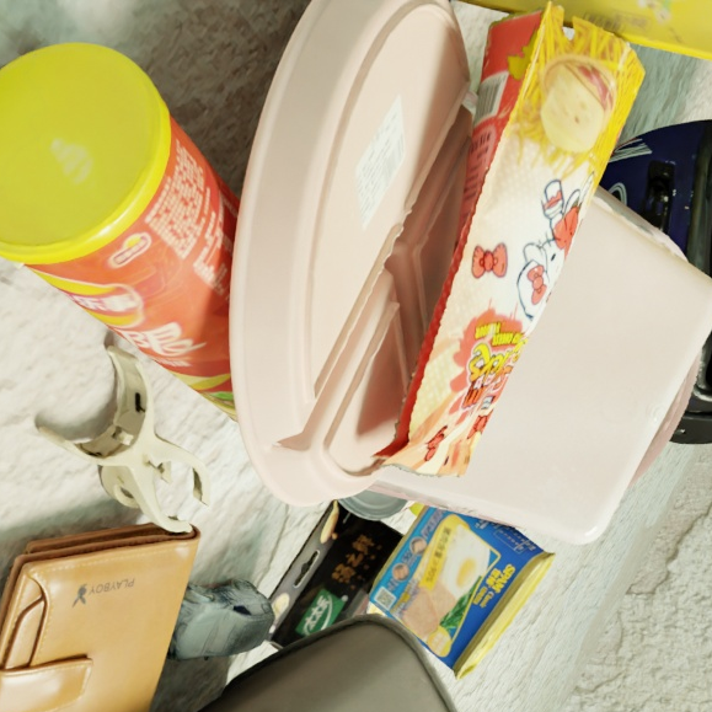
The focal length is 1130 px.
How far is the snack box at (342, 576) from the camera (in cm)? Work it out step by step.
Edges: (361, 517), (277, 649)
Physical size ≈ 11.1 cm
Apparent size = √((361 − 277)² + (649 − 517)²) = 156 px
Distance = focal length × physical size / apparent size = 1130 × 11.1 / 156 = 80.4 cm
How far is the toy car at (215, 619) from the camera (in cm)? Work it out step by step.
Edges: (176, 621), (274, 620)
Physical size ≈ 5.7 cm
Apparent size = √((274 − 176)² + (621 − 620)²) = 98 px
Distance = focal length × physical size / apparent size = 1130 × 5.7 / 98 = 65.7 cm
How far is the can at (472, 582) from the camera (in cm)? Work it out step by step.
Edges: (510, 527), (426, 649)
Physical size ≈ 9.8 cm
Apparent size = √((510 − 426)² + (649 − 527)²) = 148 px
Distance = focal length × physical size / apparent size = 1130 × 9.8 / 148 = 74.8 cm
